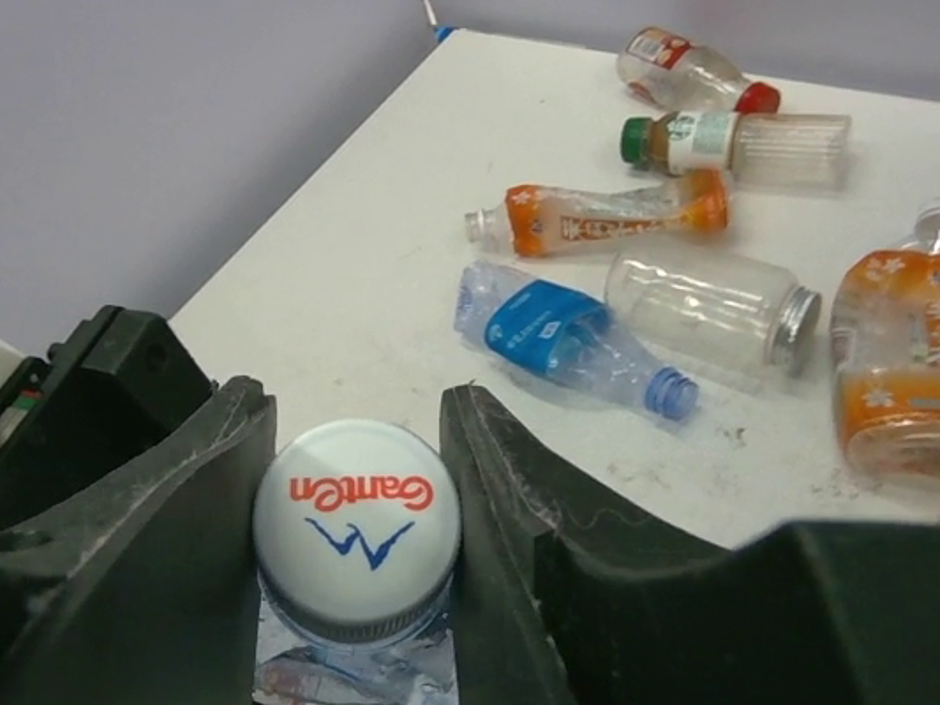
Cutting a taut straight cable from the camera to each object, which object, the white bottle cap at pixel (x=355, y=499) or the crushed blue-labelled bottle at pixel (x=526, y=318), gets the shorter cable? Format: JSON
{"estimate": "the white bottle cap"}
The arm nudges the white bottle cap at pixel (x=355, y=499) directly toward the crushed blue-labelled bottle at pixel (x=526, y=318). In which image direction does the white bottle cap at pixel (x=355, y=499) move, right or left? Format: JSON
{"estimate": "right"}
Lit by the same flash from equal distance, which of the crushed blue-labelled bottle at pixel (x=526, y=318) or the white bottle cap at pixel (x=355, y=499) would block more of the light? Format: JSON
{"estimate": "the crushed blue-labelled bottle"}
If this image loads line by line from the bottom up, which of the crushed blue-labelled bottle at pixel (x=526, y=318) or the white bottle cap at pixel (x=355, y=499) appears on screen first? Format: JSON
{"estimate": "the white bottle cap"}
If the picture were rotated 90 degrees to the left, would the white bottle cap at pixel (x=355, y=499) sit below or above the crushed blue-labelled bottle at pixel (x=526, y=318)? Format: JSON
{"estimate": "below"}
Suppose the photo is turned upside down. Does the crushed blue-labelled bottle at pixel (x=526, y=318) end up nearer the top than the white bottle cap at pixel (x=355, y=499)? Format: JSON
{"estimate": "no"}
